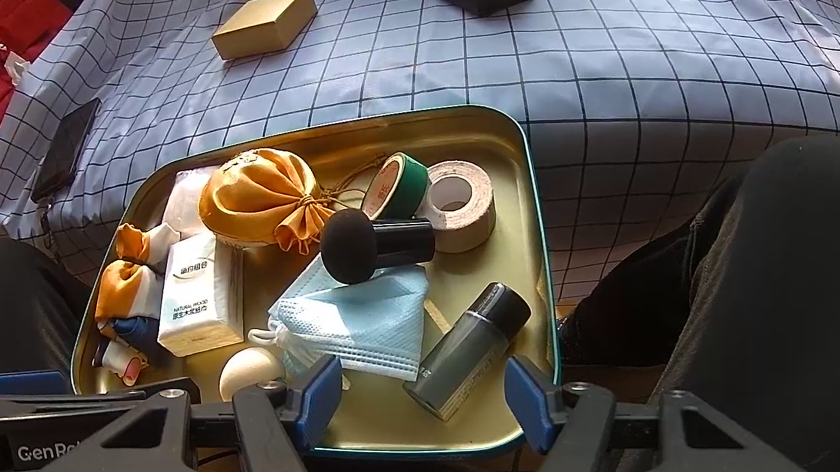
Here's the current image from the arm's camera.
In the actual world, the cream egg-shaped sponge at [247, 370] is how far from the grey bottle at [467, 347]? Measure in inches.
They're about 4.4 in apart.
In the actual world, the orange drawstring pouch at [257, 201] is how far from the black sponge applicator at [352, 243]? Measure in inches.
They're about 3.1 in apart.
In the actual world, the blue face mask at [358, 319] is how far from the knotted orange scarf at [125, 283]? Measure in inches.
They're about 6.6 in apart.
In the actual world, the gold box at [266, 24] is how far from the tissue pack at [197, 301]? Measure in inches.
They're about 11.6 in apart.
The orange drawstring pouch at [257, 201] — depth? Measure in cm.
25.5 cm, roughly.
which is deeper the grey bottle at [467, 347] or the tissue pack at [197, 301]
The tissue pack is the farther one.
